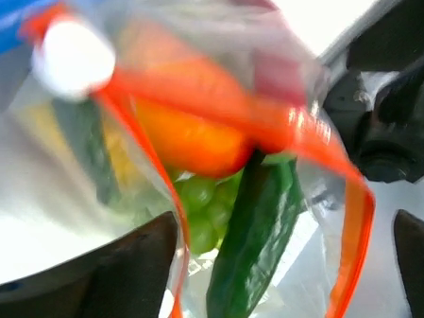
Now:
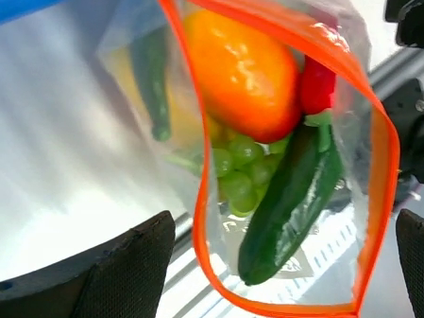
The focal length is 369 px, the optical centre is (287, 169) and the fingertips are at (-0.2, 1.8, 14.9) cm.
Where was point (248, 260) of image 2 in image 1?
[219, 309]
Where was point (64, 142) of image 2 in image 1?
out of view
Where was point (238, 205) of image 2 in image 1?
[199, 250]
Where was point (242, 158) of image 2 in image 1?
[197, 202]
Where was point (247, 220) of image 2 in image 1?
[210, 261]
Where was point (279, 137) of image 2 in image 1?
[231, 172]
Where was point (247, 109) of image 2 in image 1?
[200, 155]
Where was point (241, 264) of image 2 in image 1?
[210, 312]
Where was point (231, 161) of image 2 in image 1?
[187, 206]
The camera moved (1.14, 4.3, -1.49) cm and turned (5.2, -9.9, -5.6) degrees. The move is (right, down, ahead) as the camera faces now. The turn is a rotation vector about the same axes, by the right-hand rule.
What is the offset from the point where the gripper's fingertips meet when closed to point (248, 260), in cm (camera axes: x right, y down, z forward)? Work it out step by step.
In image 1: (219, 309)
Lens distortion: small
With the camera's turn undone = (219, 309) rotated by (-5.2, 9.9, 5.6) degrees = (267, 341)
Disparity in y = 341 - 260 = 81 px
Pixels from centre = 341 - 169 = 172 px
Depth = (focal length · move down - pixels from centre · move ahead) / disparity = (369 · 4.3 - 172 · (-1.49)) / 81 = (1586.7 - (-256.28)) / 81 = 1842.98 / 81 = 22.8 cm
Right of the camera = (x - centre x) · depth / focal length = (248 - 287) · 22.8 / 369 = -2.4 cm
Down from the camera = (y - centre y) · depth / focal length = (260 - 169) · 22.8 / 369 = 5.6 cm
From the fingertips = (right, down, depth) - fingertips = (-2.4, 5.6, 22.8) - (-0.2, 1.8, 14.9) = (-2.2, 3.8, 7.9) cm
Between the fingers? no
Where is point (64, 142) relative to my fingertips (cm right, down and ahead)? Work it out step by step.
In image 1: out of view, so can't triangulate
Estimated depth ≈ 25.3 cm
Right of the camera = (x - centre x) · depth / focal length = (64 - 287) · 25.3 / 369 = -15.3 cm
Down from the camera = (y - centre y) · depth / focal length = (142 - 169) · 25.3 / 369 = -1.9 cm
From the fingertips = (right, down, depth) - fingertips = (-15.3, -1.9, 25.3) - (-0.2, 1.8, 14.9) = (-15.1, -3.7, 10.4) cm
Between the fingers? no
